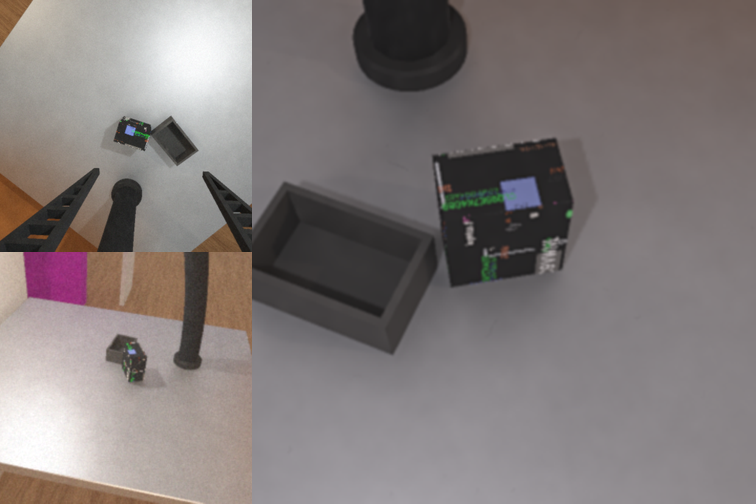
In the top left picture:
Prompt: Camera-to-tray near (174, 140) range? Measure in cm. Just the number.
Response: 49.1

Prompt: which of the spot at (156, 223) and the box near (133, 133) does the camera see from farther away
Response: spot at (156, 223)

Prompt: Kindly provide the distance between the box near (133, 133) and the spot at (11, 46). Measure in cm. Just the number.
Response: 38.4

Prompt: Tell me the distance between the camera and the spot at (27, 22). Measure in cm. Just the number.
Response: 47.7

Prompt: How far off is the spot at (156, 223) from the tray near (174, 140)? Measure in cm. Just the number.
Response: 27.3

Prompt: Estimate how far from the lens the spot at (187, 197) is. Measure in cm. Just the number.
Response: 52.6

Prompt: What's the camera's distance to the spot at (26, 35)? Measure in cm. Just the number.
Response: 48.4

